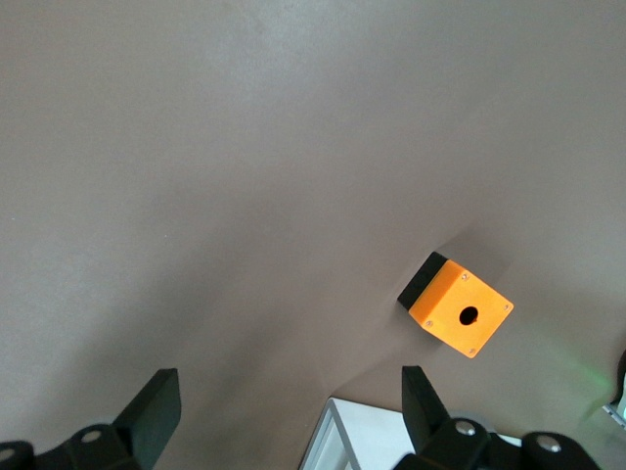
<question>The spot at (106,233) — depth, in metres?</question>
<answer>0.354</answer>
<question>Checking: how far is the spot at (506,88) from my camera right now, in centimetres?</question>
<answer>38.9</answer>
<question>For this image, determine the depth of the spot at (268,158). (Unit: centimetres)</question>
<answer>36.4</answer>
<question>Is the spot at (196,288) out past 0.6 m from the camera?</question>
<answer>No.</answer>
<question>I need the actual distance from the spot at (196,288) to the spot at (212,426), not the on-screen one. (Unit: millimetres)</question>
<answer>171</answer>
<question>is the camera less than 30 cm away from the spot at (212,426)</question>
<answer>No.</answer>
